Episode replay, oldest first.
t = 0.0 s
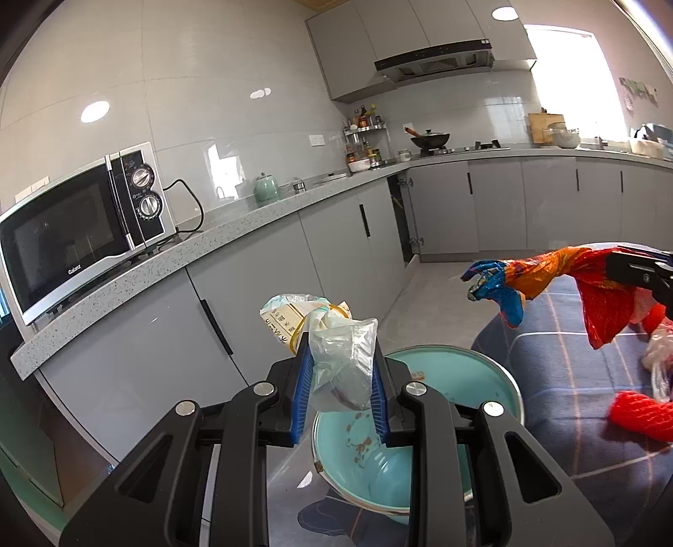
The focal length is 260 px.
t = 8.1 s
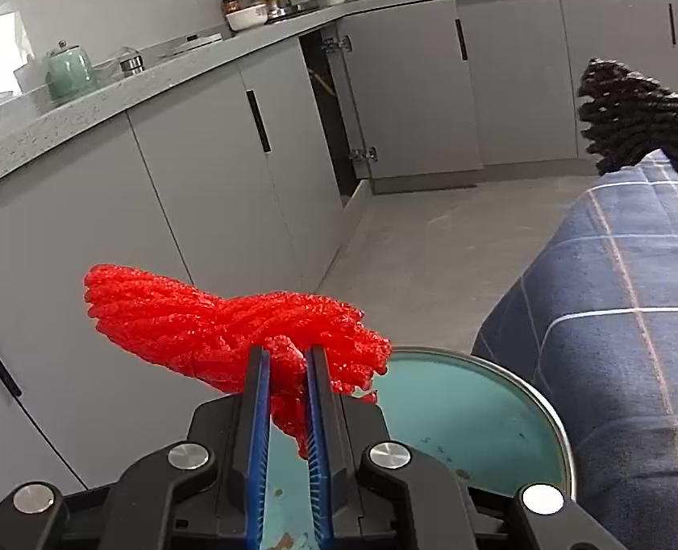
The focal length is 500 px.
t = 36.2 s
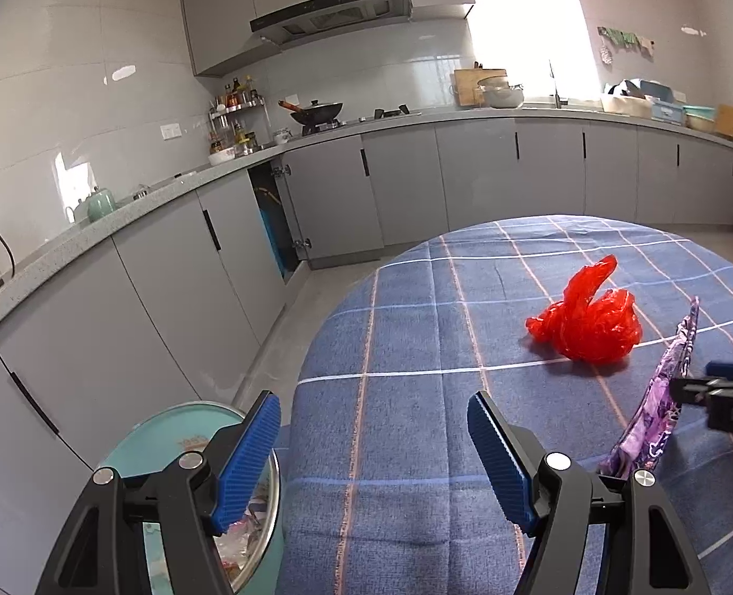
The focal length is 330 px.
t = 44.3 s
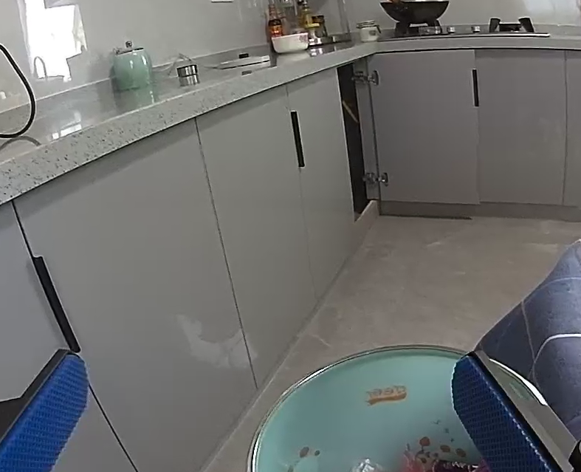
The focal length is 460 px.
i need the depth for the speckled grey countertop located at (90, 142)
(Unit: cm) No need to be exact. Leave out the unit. 55
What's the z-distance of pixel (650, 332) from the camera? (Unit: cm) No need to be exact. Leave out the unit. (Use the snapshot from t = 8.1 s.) 27
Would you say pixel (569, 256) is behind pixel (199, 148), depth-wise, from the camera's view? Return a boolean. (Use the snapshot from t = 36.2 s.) False
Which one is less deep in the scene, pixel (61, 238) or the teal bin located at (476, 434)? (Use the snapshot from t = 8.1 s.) teal bin located at (476, 434)
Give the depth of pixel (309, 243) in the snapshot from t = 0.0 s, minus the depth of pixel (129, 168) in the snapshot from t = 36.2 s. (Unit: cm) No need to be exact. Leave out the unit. -36
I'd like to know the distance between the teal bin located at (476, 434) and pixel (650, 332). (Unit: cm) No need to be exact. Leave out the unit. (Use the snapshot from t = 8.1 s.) 14
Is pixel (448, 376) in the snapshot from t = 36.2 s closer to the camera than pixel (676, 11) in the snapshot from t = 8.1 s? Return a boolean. True
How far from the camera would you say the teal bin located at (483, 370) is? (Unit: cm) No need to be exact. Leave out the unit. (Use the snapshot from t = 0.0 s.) 26
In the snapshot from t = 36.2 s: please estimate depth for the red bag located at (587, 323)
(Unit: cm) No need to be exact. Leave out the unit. 19
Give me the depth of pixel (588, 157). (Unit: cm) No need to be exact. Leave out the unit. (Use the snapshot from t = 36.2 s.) 143
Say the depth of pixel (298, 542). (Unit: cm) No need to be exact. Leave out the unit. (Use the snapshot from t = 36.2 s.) 14
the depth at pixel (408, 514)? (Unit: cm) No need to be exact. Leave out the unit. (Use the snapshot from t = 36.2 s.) 14
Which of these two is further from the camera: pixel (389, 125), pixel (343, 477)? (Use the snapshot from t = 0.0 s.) pixel (389, 125)
